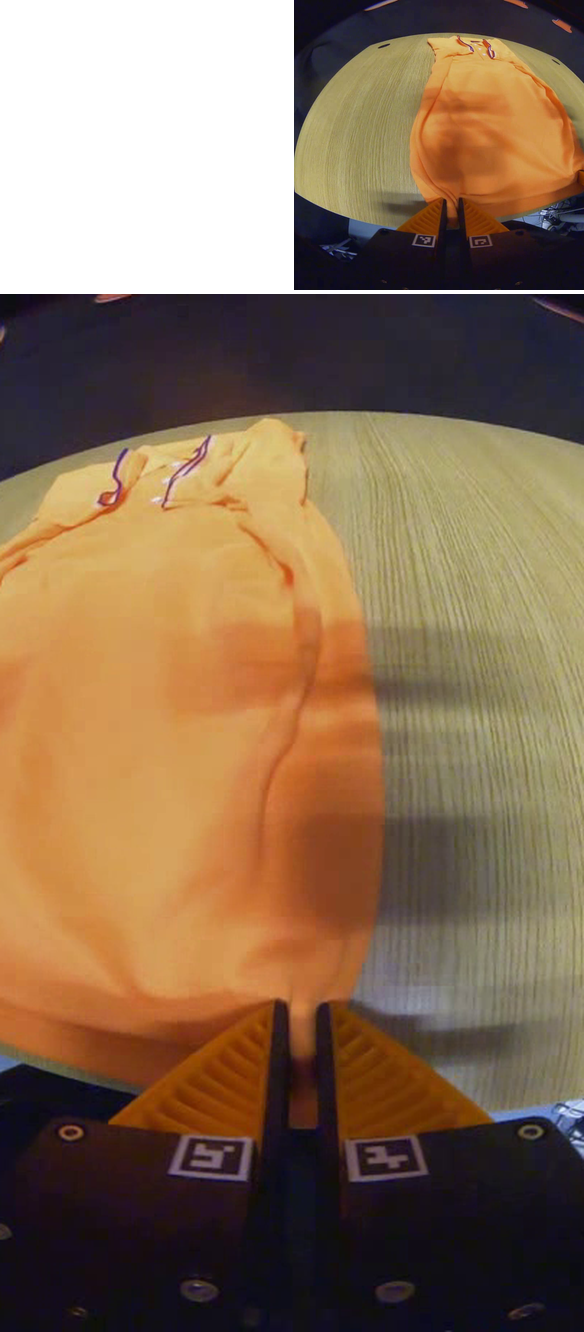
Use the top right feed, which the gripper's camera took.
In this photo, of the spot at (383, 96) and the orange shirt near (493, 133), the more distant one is the spot at (383, 96).
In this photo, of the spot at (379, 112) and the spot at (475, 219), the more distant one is the spot at (379, 112).
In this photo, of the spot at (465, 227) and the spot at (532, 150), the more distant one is the spot at (532, 150).
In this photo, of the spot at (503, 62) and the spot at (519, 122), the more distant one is the spot at (503, 62).
